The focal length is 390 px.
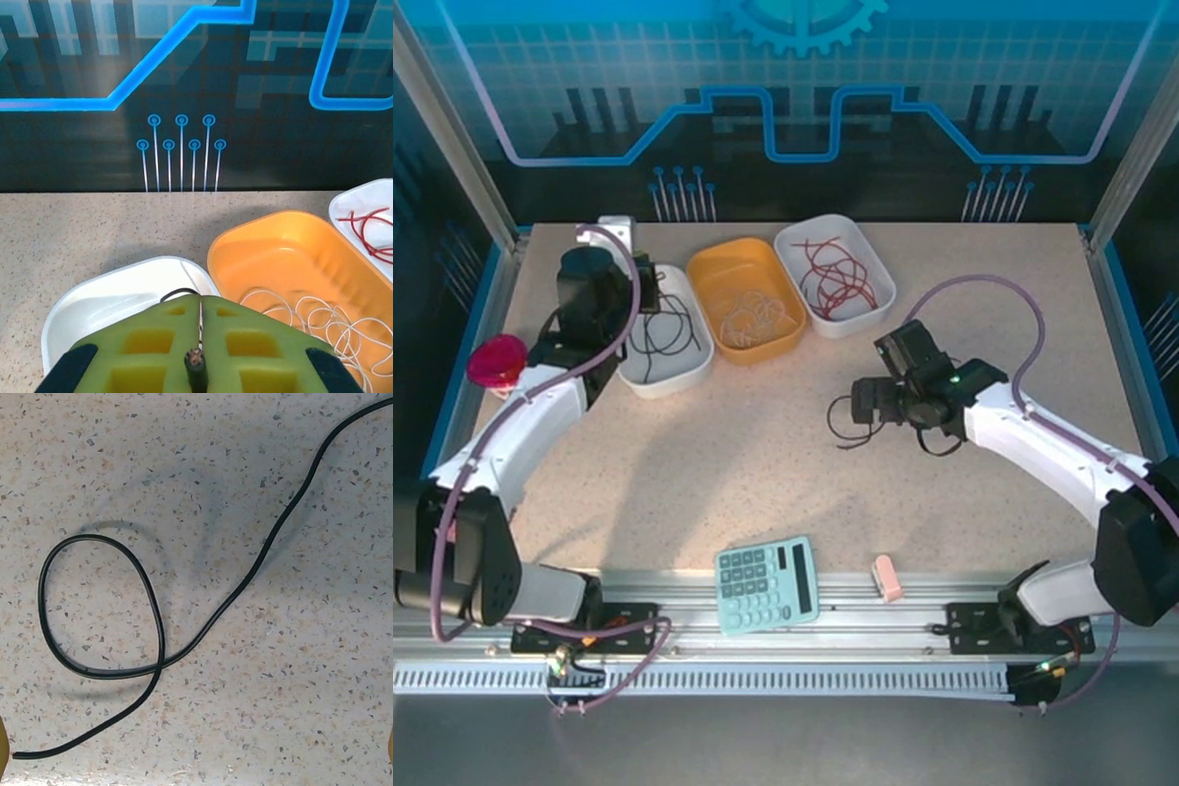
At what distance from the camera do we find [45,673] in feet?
0.682

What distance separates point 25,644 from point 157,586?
80mm

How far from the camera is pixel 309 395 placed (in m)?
0.204

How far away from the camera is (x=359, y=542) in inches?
7.77

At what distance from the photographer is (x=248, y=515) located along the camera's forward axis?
0.667ft

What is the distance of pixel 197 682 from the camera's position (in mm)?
200

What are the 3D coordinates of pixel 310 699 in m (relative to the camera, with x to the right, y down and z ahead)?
(0.058, 0.056, 0.195)

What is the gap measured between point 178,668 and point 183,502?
0.088 meters

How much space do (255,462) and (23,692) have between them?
0.177 metres

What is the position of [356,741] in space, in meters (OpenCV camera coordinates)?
(0.080, 0.076, 0.192)

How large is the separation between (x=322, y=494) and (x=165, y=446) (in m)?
0.087

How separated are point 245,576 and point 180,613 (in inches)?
1.54

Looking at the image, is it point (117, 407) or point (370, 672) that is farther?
point (117, 407)

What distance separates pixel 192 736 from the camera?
0.199m

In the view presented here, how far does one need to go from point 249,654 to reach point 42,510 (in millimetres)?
138

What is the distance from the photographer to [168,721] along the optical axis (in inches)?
7.90

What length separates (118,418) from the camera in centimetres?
21.3

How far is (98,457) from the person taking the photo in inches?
8.38

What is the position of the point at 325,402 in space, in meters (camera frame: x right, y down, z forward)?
(0.068, -0.099, 0.203)
